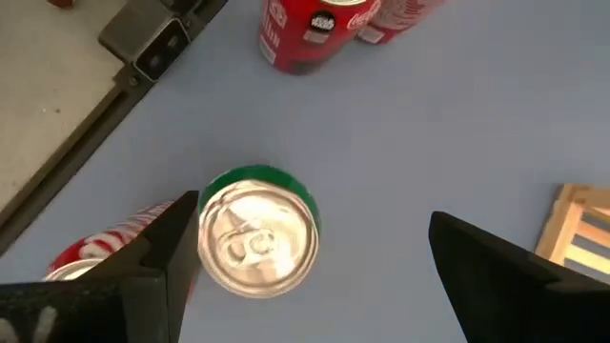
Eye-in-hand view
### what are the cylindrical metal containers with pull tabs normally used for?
holding drinks

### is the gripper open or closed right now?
it's open

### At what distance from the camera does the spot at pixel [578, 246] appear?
321 mm

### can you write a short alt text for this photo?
a view past a robot gripper's black fingers of a green can and several red cans on a grey surface.

